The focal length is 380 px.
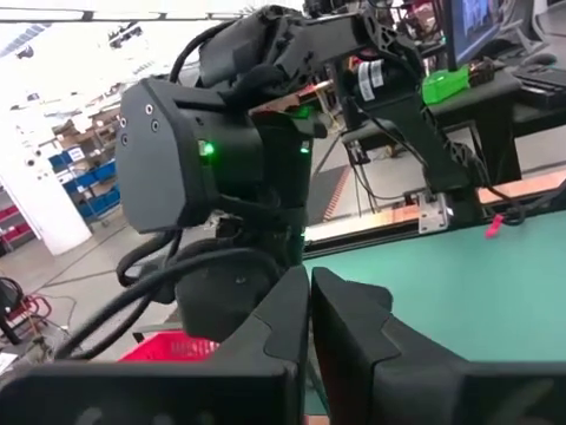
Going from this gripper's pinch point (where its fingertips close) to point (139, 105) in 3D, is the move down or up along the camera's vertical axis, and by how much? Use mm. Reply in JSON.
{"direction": "up", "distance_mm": 73}

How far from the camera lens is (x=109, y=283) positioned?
3.465m

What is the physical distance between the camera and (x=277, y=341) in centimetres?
6.4

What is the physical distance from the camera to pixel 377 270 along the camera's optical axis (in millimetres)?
675

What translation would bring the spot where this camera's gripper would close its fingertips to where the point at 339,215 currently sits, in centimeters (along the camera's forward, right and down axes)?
(285.0, 42.1, 0.3)

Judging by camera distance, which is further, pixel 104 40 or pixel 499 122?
pixel 104 40

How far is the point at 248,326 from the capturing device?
0.069 m

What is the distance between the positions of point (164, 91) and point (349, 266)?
1.927 feet

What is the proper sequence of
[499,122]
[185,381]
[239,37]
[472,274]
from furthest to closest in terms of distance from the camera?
[499,122]
[472,274]
[239,37]
[185,381]

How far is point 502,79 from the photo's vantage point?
38.70 inches

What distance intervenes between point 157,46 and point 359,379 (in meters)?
5.431

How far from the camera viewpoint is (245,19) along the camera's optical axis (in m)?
0.239

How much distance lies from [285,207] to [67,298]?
12.738 feet

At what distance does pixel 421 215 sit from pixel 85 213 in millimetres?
5018

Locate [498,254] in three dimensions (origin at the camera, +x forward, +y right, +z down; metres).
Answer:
(0.585, 0.327, 0.064)

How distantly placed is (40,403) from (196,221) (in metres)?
0.155

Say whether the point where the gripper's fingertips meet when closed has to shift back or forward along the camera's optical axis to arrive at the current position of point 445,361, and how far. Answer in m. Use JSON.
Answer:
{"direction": "back", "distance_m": 0.054}

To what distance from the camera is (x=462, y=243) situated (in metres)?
0.646

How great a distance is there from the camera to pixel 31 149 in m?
4.476

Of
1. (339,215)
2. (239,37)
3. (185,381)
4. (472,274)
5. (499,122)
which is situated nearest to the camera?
(185,381)

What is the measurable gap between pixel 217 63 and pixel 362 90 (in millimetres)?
253

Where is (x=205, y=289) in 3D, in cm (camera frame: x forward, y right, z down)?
(22.1, -4.5, 4.5)

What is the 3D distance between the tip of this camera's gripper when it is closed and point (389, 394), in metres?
0.058

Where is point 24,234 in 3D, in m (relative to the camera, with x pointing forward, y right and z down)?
(4.746, -3.298, 0.278)

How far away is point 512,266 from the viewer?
552 mm

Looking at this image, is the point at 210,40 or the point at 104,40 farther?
the point at 104,40

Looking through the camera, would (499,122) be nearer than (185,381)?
No
